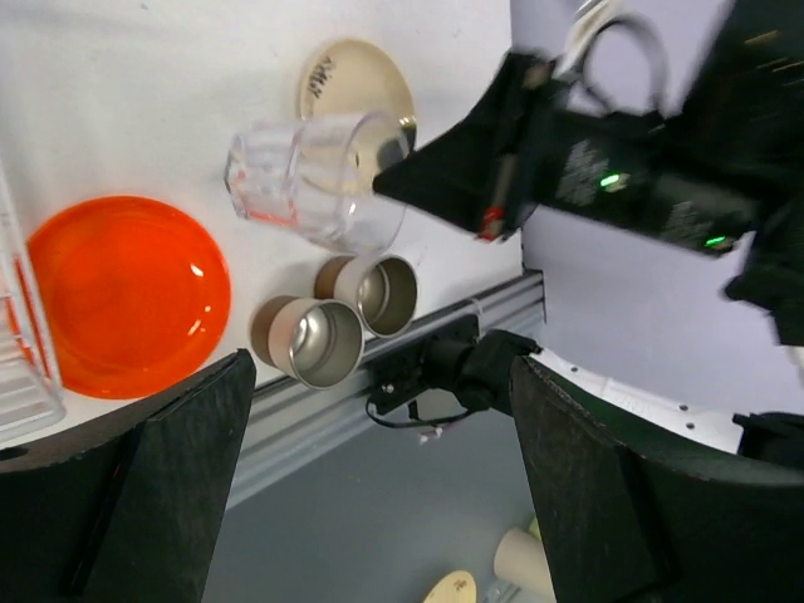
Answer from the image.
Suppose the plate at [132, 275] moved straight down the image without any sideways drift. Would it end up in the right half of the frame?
no
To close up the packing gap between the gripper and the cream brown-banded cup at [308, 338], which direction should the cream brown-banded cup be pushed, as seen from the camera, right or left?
right
